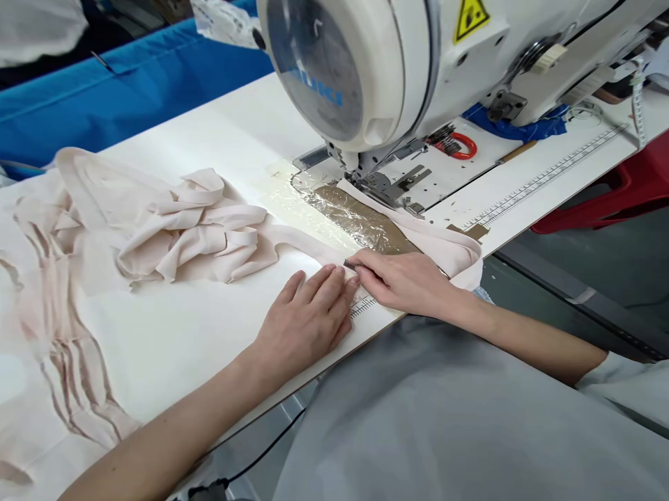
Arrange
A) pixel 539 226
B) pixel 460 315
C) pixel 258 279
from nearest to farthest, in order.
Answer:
pixel 460 315 → pixel 258 279 → pixel 539 226

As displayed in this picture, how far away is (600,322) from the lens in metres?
0.925

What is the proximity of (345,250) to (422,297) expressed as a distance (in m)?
0.126

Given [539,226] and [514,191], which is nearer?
[514,191]

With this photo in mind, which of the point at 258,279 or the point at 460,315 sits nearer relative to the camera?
the point at 460,315

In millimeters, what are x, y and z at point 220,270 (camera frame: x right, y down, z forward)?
(-142, 34, 280)

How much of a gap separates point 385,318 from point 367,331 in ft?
0.095

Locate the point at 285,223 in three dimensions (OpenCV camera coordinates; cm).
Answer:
(-6.8, -4.9, 30.8)

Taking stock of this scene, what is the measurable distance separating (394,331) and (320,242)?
232 mm

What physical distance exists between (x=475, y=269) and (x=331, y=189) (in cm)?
23.4

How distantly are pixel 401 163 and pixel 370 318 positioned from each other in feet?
0.962

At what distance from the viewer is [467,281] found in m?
0.260

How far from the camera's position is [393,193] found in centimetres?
31.1

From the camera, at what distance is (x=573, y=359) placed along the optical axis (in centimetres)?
20.7

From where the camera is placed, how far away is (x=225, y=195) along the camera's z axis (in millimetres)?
324

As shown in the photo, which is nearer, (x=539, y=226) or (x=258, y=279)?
(x=258, y=279)

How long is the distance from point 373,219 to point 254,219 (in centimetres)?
15.8

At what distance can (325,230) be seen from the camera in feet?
0.996

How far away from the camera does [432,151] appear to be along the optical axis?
1.064ft

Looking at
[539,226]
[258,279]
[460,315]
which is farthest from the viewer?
[539,226]

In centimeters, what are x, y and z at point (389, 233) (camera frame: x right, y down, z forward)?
(7.4, -3.0, 29.5)

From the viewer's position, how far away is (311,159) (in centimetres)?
33.7

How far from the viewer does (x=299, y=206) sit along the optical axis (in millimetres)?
315
